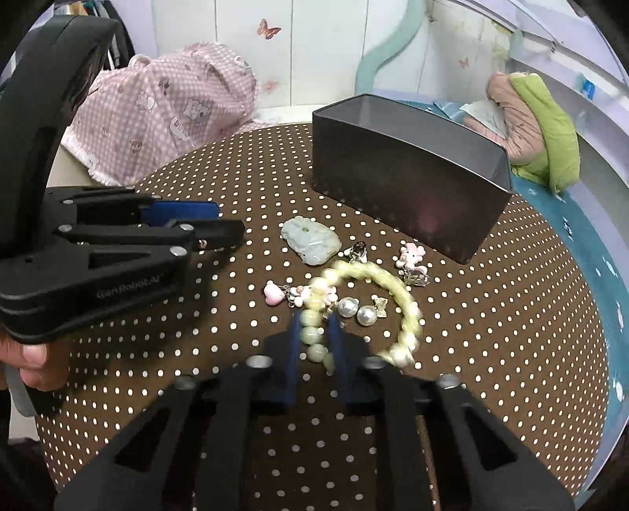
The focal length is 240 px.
Which object is smaller, the dark box located at 409,188 or the jade pendant, in terms of real physical size?
a: the dark box
b: the jade pendant
b: the jade pendant
If the dark box located at 409,188 were picked up and set down at the jade pendant, which way would it have moved across the image: left or right?
a: left
b: right
a: left
Which way, up or down in the image, would the pink bear charm have to slide to end up at the dark box located at 409,188?
a: down
b: up
b: up
What vertical direction in the picture is the dark box located at 409,188 from the pearl earrings, up or down?
a: up
b: down
a: up
Which horizontal direction in the frame leads the dark box located at 409,188 to the pink bear charm?
a: left
b: right
a: left
From the pearl earrings located at 355,310 to the jade pendant located at 312,241: what is the 3D move in camera-relative left/right, up/down and forward/back?
a: right: 2.4 cm, up: 4.0 cm, forward: 2.7 cm
b: right: 2.4 cm, down: 4.0 cm, forward: 2.7 cm
c: left: 2.4 cm, down: 4.0 cm, forward: 2.7 cm
d: left: 2.4 cm, up: 4.0 cm, forward: 2.7 cm
d: left: 2.4 cm, up: 4.0 cm, forward: 2.7 cm
